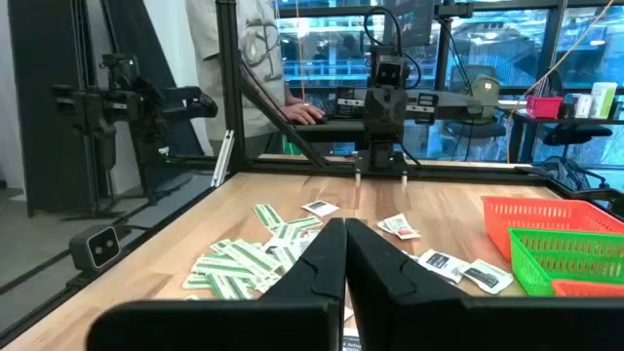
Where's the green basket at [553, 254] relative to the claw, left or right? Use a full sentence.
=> The lateral correction needed for the green basket at [553, 254] is to the right.
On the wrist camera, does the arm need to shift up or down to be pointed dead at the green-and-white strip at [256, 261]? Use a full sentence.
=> Going by the hand-eye camera, the hand must shift toward the green-and-white strip at [256, 261] down.
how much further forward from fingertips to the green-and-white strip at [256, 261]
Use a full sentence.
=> Only counting the approach direction, the green-and-white strip at [256, 261] is forward of the fingertip plane by 10.2 inches.
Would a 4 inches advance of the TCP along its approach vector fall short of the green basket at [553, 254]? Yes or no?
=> Yes
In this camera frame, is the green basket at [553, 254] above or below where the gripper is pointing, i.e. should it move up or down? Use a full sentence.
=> In this camera frame, the fingers aim at the green basket at [553, 254] once they move down.
